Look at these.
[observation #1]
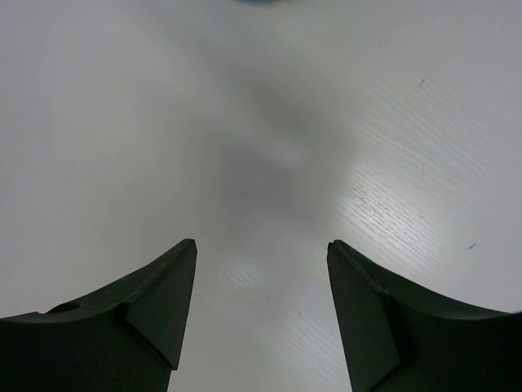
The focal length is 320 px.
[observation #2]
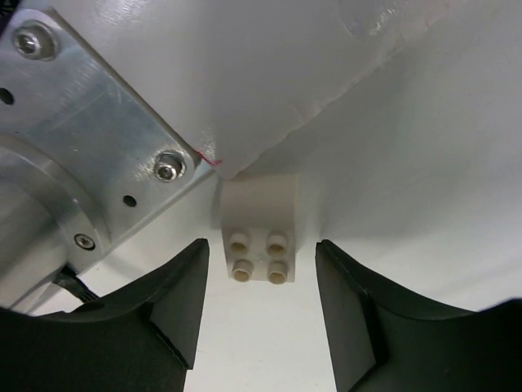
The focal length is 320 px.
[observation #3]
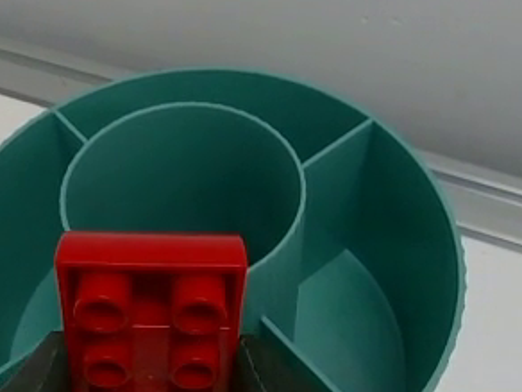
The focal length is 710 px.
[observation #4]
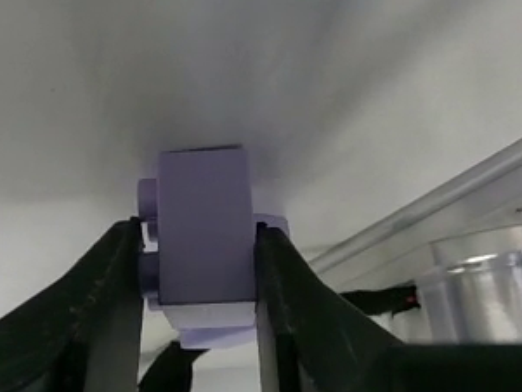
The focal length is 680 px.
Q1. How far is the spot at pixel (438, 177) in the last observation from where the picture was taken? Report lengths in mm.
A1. 185

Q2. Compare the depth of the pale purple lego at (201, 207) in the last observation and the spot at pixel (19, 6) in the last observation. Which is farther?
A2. pale purple lego at (201, 207) in the last observation

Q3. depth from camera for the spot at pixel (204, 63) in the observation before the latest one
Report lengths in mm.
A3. 404

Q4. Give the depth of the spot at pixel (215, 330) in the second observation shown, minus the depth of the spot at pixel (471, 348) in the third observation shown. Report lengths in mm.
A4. -72

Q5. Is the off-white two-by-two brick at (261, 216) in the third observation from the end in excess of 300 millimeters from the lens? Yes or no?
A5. No

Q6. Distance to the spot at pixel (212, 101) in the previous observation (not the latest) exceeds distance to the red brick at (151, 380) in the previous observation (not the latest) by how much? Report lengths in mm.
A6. 118

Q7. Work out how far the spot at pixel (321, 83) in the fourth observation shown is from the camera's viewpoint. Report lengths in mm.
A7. 122

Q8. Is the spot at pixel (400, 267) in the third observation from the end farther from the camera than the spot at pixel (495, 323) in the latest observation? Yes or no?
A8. No

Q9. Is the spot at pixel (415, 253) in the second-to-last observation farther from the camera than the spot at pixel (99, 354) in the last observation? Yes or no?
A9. Yes

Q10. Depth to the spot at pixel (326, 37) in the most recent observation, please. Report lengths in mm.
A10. 106

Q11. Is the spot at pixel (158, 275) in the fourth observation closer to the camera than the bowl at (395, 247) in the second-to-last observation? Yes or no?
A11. Yes

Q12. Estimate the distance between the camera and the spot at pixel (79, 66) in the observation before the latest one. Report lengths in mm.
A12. 411

